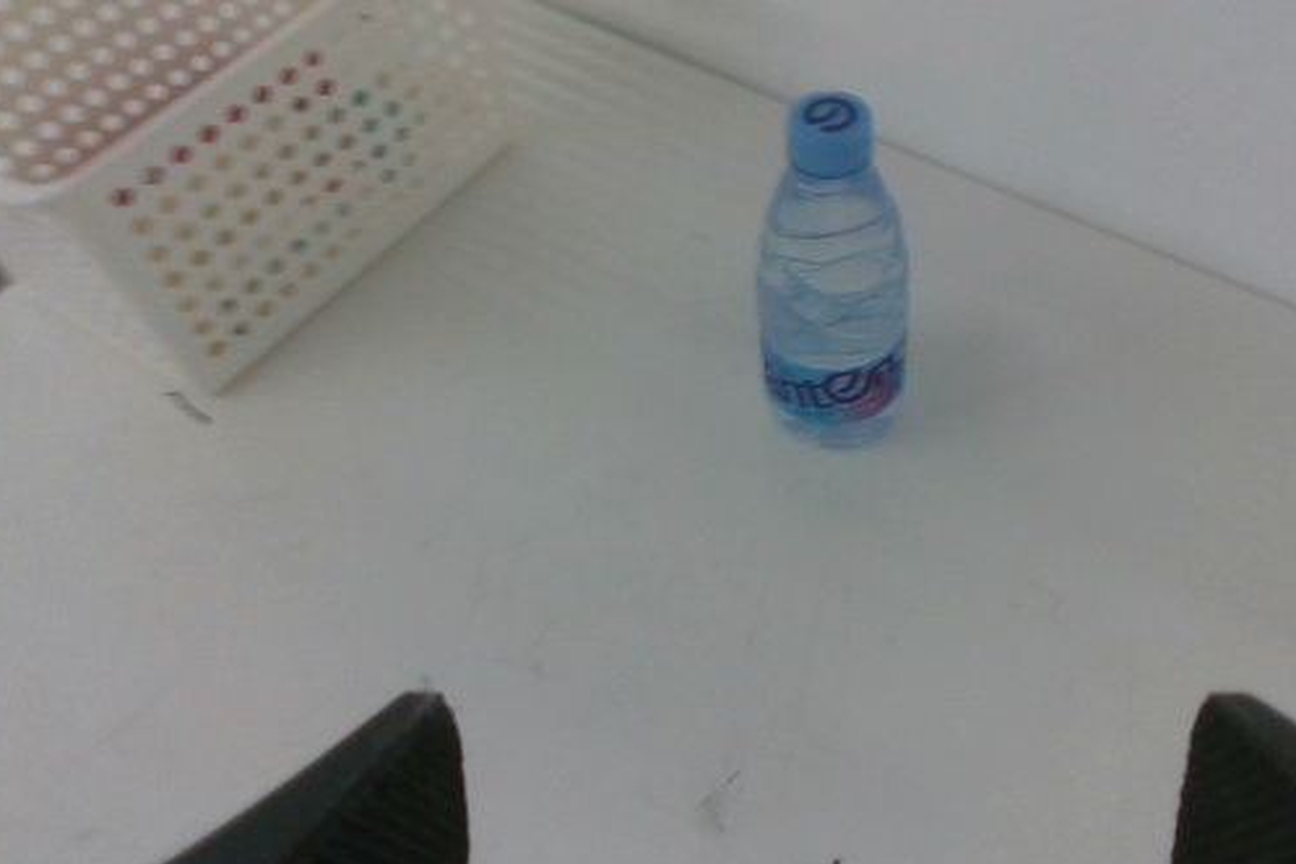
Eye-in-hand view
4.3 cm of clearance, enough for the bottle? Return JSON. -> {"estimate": false}
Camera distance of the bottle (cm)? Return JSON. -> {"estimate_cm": 45.2}
